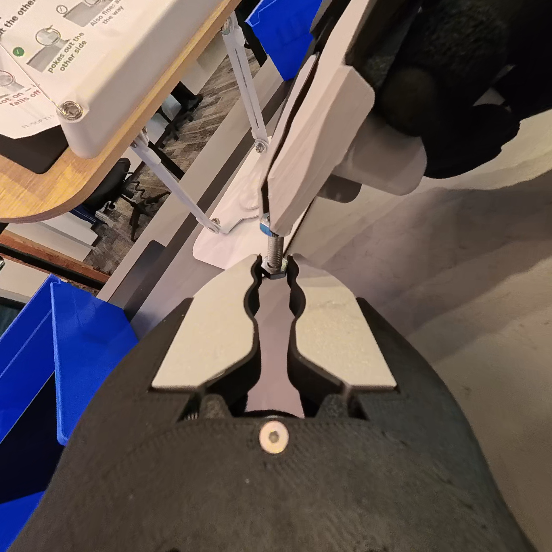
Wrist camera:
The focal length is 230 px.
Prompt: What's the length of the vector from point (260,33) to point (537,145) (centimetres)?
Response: 42.3

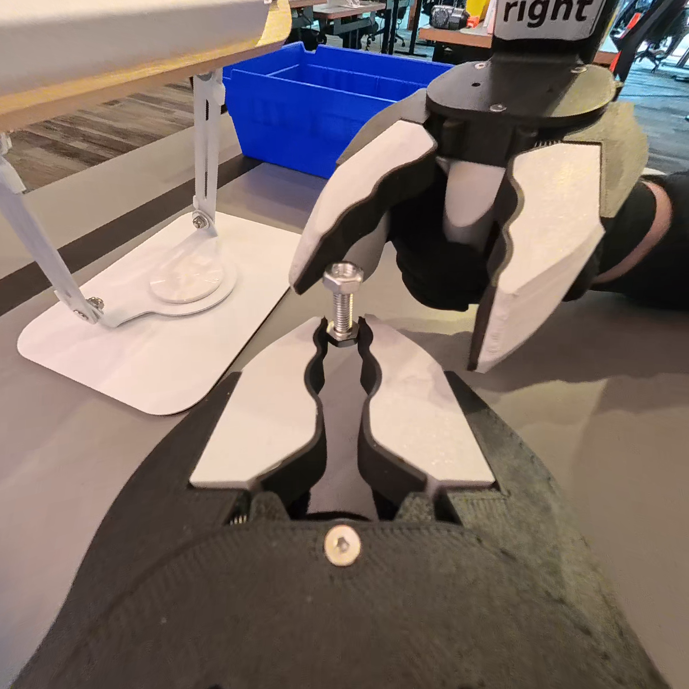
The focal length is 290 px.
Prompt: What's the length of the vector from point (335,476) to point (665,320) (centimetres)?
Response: 33.5

